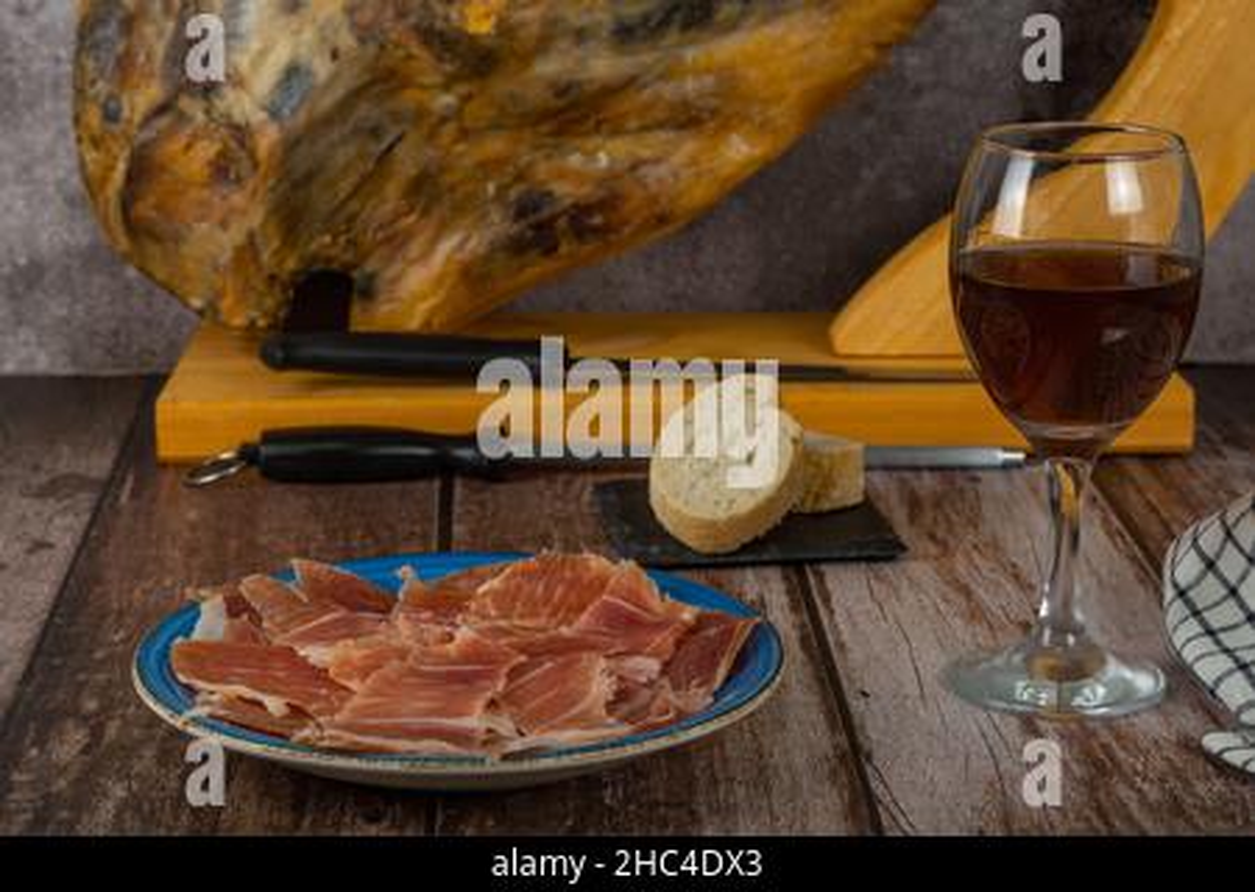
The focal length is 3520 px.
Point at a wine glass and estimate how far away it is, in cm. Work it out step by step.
Location: (1075, 358)
Opposite edges: (1058, 714), (1086, 124)
Size in pixels = sqrt((1086 - 1058)**2 + (714 - 124)**2) = 591 px
Real size ~ 19.4 cm
Distance from the camera = focal length * real size / size in pixels = 3520 * 19.4 / 591 = 115.5 cm
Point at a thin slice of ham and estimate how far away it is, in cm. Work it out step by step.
Location: (428, 701)
Opposite edges: (322, 740), (520, 659)
Size in pixels = sqrt((520 - 322)**2 + (740 - 659)**2) = 214 px
Real size ~ 6.7 cm
Distance from the camera = focal length * real size / size in pixels = 3520 * 6.7 / 214 = 110.2 cm
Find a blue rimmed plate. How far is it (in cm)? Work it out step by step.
Location: (467, 770)
Opposite edges: (154, 709), (773, 687)
Size in pixels = sqrt((773 - 154)**2 + (709 - 687)**2) = 619 px
Real size ~ 19.7 cm
Distance from the camera = focal length * real size / size in pixels = 3520 * 19.7 / 619 = 112.0 cm
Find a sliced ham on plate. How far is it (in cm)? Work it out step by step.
Location: (458, 656)
Opposite edges: (174, 662), (743, 645)
Size in pixels = sqrt((743 - 174)**2 + (662 - 645)**2) = 569 px
Real size ~ 18.5 cm
Distance from the camera = focal length * real size / size in pixels = 3520 * 18.5 / 569 = 114.4 cm
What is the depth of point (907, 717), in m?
1.21
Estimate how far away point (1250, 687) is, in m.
1.20
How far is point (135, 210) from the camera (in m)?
1.57
